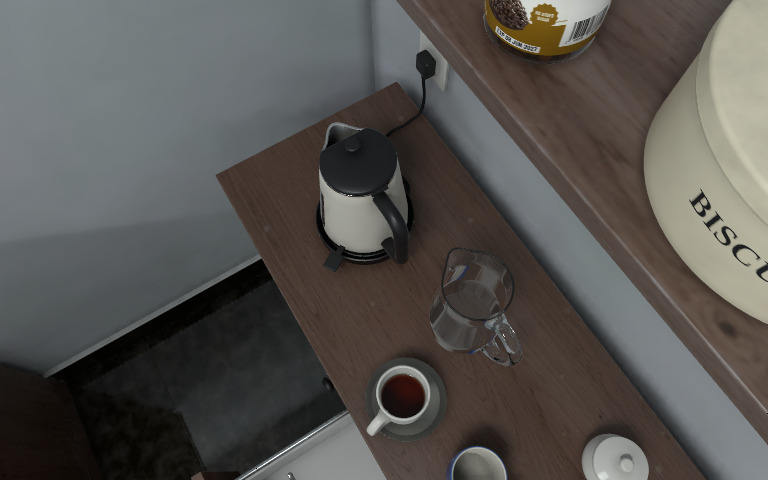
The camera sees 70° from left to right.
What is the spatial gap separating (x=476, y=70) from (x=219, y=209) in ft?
3.814

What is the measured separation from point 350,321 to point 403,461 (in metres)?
0.242

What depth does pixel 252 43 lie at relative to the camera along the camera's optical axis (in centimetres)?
103.9

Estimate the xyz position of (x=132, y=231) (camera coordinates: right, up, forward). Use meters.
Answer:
(-0.596, 0.020, 1.308)

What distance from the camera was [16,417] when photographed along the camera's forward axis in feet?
4.513

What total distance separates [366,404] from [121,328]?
108.7cm

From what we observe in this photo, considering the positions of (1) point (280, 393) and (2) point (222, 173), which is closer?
(2) point (222, 173)

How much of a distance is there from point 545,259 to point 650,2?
651 millimetres

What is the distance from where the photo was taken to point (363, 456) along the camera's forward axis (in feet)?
3.549

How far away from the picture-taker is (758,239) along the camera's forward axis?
0.264m

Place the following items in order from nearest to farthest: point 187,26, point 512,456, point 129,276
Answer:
point 512,456 < point 187,26 < point 129,276

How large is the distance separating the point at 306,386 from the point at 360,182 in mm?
1057

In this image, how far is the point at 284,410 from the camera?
1.673 meters

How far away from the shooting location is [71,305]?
1.421m

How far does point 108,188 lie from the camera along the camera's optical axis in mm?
1146

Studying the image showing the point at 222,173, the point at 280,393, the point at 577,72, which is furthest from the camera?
the point at 280,393

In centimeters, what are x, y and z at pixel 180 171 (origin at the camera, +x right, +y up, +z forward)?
(-45.2, 15.2, 122.6)

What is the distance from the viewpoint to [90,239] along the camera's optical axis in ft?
4.093

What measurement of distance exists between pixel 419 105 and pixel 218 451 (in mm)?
1166

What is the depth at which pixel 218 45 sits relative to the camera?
1000 millimetres

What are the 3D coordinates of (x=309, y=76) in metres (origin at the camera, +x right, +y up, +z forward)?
(-0.162, 0.356, 1.203)

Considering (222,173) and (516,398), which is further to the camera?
(222,173)

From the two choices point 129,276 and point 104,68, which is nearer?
point 104,68
